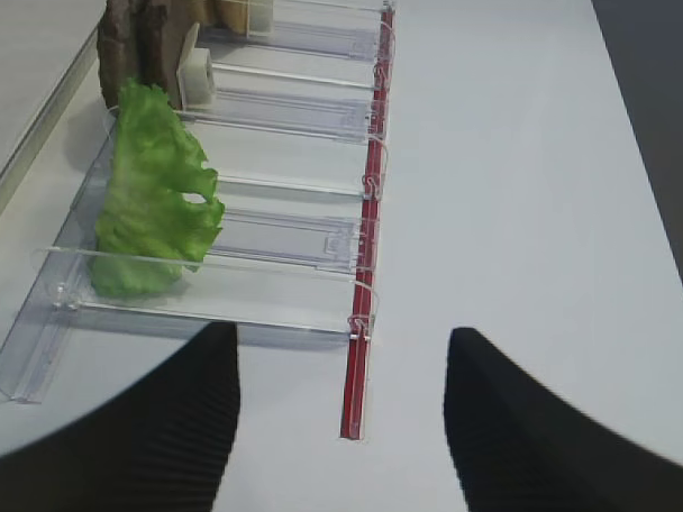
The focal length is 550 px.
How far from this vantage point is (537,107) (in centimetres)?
44.2

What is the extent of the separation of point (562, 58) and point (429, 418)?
1.173ft

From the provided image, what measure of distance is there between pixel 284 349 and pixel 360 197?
12.2 centimetres

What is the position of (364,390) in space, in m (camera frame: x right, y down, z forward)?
(0.012, 0.072, 0.296)

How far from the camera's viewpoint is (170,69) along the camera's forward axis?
0.36 metres

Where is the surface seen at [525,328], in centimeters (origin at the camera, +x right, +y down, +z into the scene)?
(10.8, 4.3, 32.4)

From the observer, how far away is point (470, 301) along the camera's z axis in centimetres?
33.3

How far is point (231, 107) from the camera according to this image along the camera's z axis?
416 millimetres

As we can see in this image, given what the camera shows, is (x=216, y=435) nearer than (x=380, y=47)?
Yes

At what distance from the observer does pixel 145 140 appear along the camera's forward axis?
0.28 m

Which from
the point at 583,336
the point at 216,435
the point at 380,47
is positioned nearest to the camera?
the point at 216,435

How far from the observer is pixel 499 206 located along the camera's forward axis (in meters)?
0.38

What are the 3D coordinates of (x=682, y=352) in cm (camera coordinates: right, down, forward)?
(20.0, 5.6, 32.3)

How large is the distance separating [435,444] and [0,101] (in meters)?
0.38

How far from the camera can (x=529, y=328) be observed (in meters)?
0.33

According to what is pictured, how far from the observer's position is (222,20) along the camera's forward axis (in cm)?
43.6

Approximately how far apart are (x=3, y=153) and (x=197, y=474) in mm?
359

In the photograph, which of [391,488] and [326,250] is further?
[326,250]

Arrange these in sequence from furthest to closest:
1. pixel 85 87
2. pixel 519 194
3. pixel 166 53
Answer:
pixel 85 87 > pixel 519 194 > pixel 166 53

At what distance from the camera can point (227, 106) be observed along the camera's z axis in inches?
16.40

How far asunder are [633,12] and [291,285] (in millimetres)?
492

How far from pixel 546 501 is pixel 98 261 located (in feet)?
0.95

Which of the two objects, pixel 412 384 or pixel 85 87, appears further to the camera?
pixel 85 87
